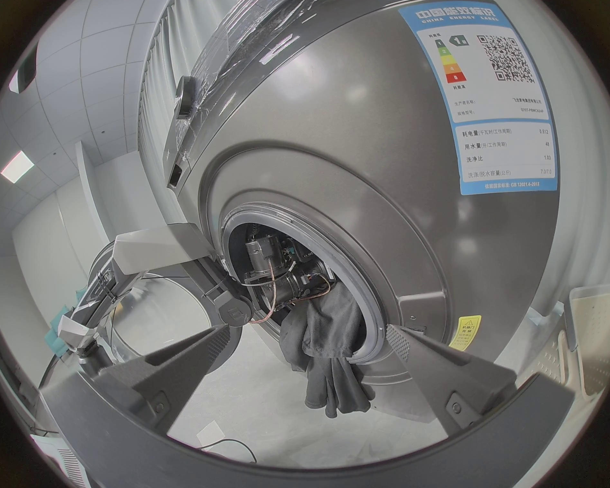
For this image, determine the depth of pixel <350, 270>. 14.9 centimetres
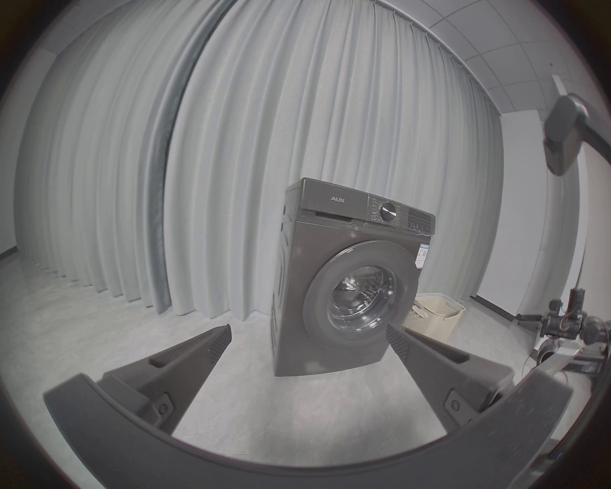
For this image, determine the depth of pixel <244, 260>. 88.9 centimetres
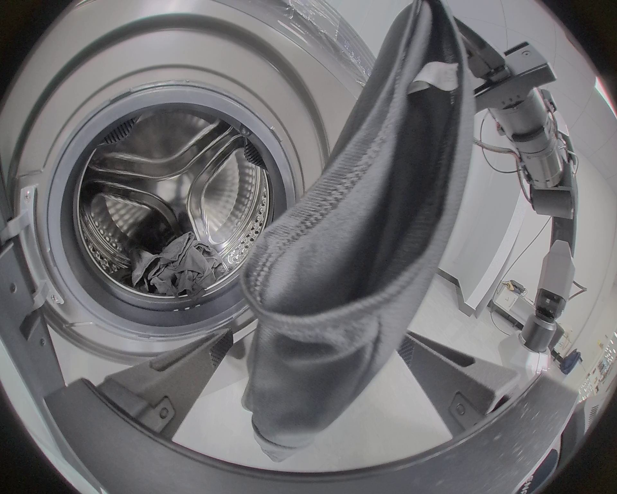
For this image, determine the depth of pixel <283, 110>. 16.3 centimetres
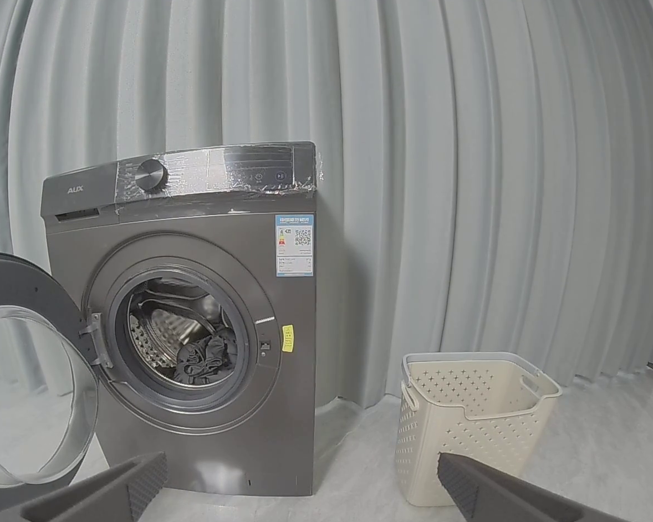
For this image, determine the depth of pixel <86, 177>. 45.6 centimetres
